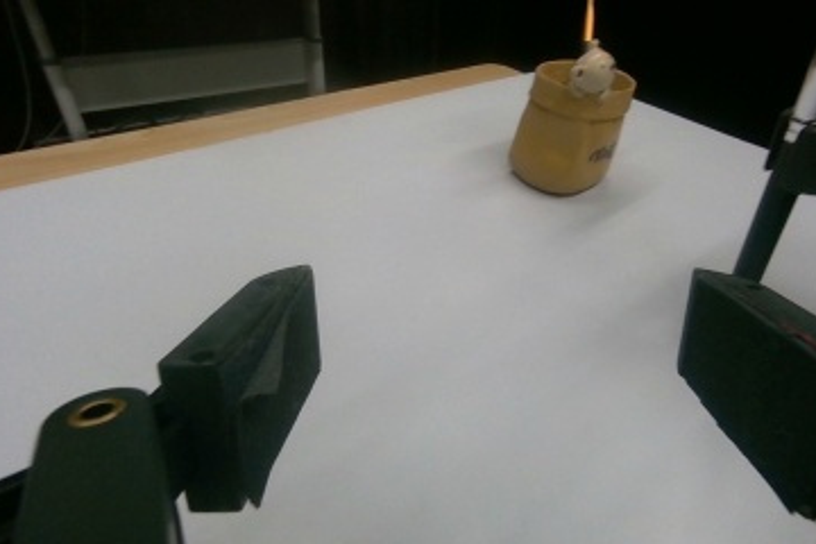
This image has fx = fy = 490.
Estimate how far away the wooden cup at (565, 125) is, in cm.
35.5
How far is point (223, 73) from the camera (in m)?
1.592
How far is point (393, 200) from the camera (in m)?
0.345
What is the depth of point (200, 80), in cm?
156.1
